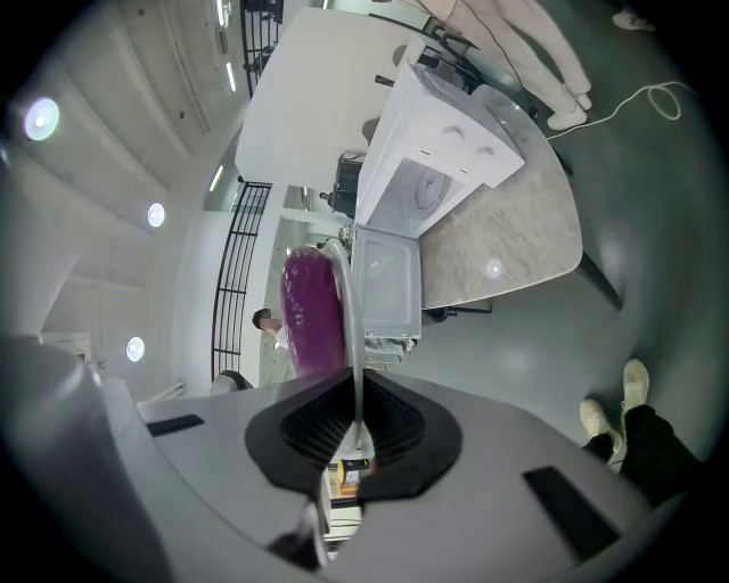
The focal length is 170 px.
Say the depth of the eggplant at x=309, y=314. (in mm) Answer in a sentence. The eggplant at x=309, y=314 appears at a camera distance of 111 millimetres.
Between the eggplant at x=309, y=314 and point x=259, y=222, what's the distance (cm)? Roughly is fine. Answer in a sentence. Between the eggplant at x=309, y=314 and point x=259, y=222, the distance is 467 centimetres.
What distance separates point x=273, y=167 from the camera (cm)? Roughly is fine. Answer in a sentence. The z-distance from the camera to point x=273, y=167 is 318 centimetres.
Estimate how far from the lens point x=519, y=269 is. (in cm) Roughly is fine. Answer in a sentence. In this image, the depth of point x=519, y=269 is roughly 26 centimetres.
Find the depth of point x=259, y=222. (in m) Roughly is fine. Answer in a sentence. The camera is separated from point x=259, y=222 by 3.70 metres.
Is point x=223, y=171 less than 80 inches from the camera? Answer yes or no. No
